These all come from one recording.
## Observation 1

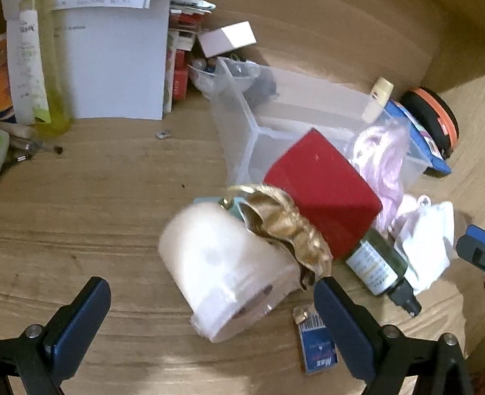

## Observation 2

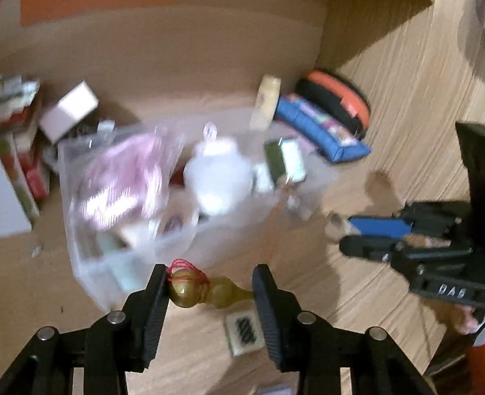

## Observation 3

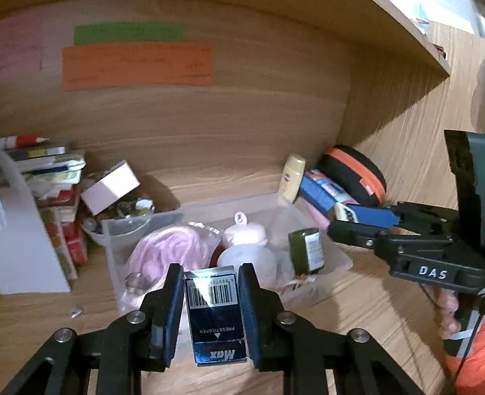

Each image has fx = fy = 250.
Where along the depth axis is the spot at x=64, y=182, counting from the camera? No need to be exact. Estimated at 8 inches.
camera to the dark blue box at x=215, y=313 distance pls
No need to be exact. Roughly 4 inches from the viewpoint.
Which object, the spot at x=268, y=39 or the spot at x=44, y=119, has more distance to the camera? The spot at x=268, y=39, it's more distant.
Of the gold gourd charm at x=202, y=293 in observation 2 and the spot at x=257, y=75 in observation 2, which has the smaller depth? Closer: the gold gourd charm at x=202, y=293 in observation 2
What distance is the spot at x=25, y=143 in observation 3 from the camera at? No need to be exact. About 8 inches from the camera.
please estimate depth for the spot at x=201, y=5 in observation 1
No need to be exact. The depth is 9 inches.
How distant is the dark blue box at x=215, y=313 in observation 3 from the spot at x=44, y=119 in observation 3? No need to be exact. That's roughly 12 inches.
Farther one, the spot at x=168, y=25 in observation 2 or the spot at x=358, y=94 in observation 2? The spot at x=358, y=94 in observation 2, it's more distant.
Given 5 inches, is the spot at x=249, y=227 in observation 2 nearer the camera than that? Nope.
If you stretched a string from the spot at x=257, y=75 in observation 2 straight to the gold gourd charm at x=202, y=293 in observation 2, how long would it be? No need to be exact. Roughly 16 inches in a straight line.
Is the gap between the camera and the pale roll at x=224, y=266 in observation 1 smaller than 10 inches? Yep.
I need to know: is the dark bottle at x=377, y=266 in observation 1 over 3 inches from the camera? Yep.
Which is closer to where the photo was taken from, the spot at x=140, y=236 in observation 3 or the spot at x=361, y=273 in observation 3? Pretty sure it's the spot at x=140, y=236 in observation 3.
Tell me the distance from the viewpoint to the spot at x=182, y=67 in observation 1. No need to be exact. Approximately 11 inches.
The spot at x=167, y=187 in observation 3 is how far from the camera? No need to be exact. It's 15 inches away.
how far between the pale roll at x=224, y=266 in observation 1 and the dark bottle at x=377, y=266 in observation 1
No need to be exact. Estimated: 5 inches.
